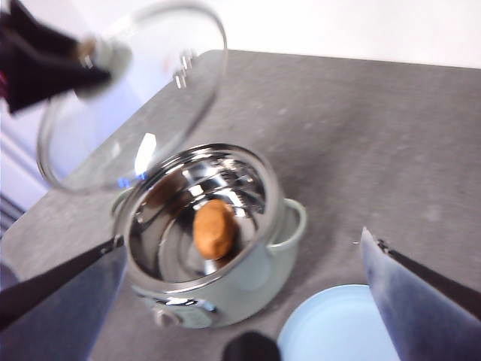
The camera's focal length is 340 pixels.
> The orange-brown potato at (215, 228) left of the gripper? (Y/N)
Y
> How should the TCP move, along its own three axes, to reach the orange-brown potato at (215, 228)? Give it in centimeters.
left by 4.1 centimeters, down by 15.3 centimeters and forward by 28.5 centimeters
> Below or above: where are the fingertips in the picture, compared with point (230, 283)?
above
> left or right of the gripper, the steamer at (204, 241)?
left
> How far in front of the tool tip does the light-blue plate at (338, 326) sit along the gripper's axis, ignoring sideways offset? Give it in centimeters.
~21.2 centimeters
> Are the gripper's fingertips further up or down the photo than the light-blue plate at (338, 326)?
up
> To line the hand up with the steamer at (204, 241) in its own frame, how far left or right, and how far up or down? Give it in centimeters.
left by 5.6 centimeters and down by 16.7 centimeters
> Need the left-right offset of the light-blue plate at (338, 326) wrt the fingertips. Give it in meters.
right by 0.115 meters
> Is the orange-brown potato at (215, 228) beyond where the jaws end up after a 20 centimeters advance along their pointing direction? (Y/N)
Y
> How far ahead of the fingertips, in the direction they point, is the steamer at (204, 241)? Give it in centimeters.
~27.5 centimeters
